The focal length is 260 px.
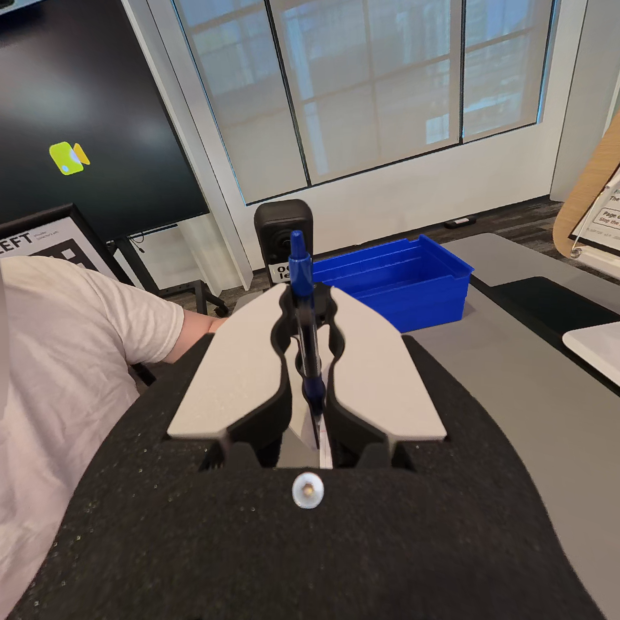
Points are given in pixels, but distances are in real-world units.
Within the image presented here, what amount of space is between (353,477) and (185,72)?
3.15 metres

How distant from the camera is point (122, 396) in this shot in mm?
347

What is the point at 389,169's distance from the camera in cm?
262.7

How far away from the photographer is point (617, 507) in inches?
8.68

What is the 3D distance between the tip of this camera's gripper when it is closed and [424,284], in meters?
0.33

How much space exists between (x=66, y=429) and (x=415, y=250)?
646mm

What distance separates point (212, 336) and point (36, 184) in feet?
6.76

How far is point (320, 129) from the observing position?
249.7 centimetres

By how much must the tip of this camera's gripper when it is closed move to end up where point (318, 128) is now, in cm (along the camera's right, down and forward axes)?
(7.9, -173.3, 235.0)

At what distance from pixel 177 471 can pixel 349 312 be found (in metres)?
0.07

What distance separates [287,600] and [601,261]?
0.40 meters

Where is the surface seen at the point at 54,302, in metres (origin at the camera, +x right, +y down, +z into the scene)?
(-0.301, -0.009, 0.306)

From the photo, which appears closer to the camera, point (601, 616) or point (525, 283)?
point (601, 616)

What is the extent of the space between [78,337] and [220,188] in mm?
2722

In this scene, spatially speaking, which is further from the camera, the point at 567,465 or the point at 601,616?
the point at 567,465

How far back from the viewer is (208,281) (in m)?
2.75

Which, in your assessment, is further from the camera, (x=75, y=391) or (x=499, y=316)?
(x=499, y=316)

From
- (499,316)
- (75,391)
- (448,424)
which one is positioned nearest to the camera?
(448,424)

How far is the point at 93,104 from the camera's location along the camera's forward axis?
1.26 meters

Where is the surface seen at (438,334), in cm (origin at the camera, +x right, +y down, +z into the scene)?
(22.1, 4.2, 44.9)

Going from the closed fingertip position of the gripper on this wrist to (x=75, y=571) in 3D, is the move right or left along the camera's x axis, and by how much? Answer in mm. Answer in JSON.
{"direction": "left", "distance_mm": 36}

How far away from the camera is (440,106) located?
96.04 inches

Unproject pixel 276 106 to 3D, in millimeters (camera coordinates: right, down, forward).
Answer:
(-308, -1880, 2398)

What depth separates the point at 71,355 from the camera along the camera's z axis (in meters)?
0.30

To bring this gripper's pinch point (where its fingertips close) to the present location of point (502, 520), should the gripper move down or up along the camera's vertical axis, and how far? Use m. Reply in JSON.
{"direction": "down", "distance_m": 0.049}

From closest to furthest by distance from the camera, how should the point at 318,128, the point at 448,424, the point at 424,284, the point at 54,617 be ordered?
the point at 54,617
the point at 448,424
the point at 424,284
the point at 318,128

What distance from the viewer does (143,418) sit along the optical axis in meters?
0.07
